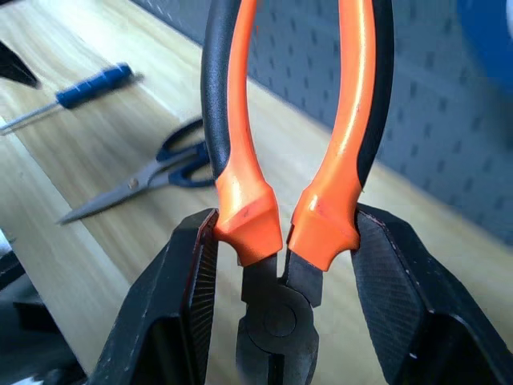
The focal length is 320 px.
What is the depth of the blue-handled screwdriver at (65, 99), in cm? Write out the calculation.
Actual span: about 2.0 cm
Edge pixels: (61, 91), (69, 108)
Span in the image = sqrt((69 - 61)^2 + (108 - 91)^2) = 19 px
Depth = focal length * actual span / span in the image = 320 * 2.0 / 19 = 33.7 cm
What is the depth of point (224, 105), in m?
0.089
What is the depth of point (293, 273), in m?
0.091
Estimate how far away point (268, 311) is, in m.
0.087
